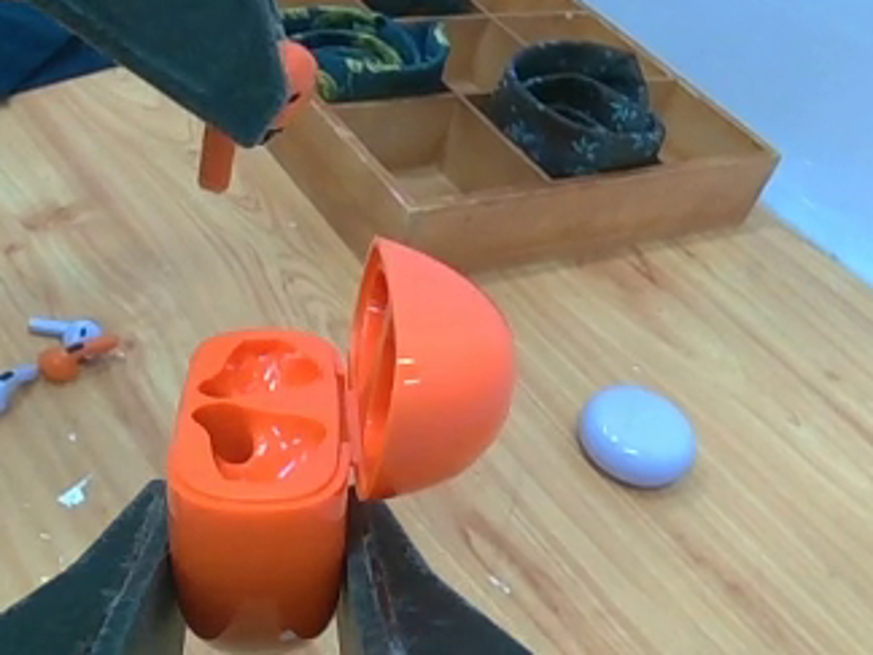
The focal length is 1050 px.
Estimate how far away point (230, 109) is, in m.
0.18
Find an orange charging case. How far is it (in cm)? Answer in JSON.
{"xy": [292, 421], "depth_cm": 12.4}
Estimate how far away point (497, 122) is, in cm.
55.4
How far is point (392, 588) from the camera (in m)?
0.10
